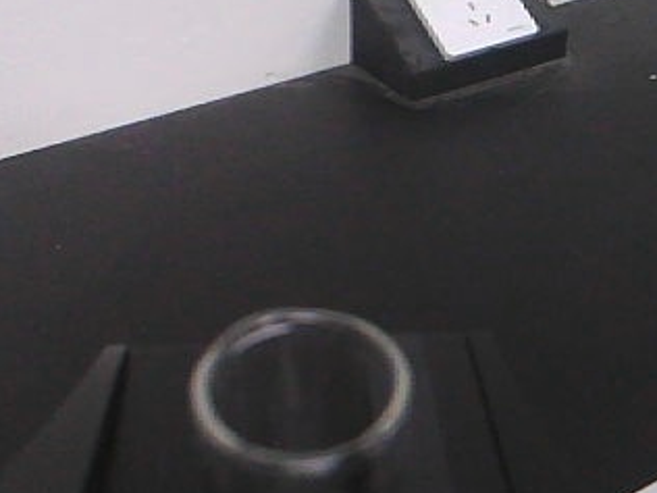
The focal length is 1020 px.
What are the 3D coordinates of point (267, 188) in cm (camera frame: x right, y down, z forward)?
(-3.9, -3.7, 65.9)

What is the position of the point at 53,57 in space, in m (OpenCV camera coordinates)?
(-0.187, -0.129, 0.686)

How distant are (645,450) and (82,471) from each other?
414mm

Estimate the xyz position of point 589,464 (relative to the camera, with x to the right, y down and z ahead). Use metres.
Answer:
(0.113, 0.094, 0.461)

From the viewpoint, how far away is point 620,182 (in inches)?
25.68

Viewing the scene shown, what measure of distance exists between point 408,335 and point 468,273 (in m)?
0.471

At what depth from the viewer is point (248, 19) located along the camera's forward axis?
748 mm

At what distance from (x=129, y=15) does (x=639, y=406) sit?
422 millimetres

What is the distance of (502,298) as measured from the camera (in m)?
0.558

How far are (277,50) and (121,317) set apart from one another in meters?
0.299

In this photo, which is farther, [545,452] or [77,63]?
[77,63]

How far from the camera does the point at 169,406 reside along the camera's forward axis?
0.345 ft

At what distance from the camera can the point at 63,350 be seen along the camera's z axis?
53.4 centimetres

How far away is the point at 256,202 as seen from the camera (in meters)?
0.645

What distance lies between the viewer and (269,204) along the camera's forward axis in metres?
0.642

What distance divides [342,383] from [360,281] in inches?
18.98

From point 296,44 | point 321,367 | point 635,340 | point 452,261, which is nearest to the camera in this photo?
point 321,367

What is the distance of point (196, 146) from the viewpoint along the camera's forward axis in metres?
0.707

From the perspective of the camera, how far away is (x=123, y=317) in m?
0.554

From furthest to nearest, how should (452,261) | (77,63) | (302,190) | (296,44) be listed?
(296,44) → (77,63) → (302,190) → (452,261)

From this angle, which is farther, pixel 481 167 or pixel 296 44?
pixel 296 44

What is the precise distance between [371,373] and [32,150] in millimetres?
656

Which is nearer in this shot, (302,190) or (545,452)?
(545,452)
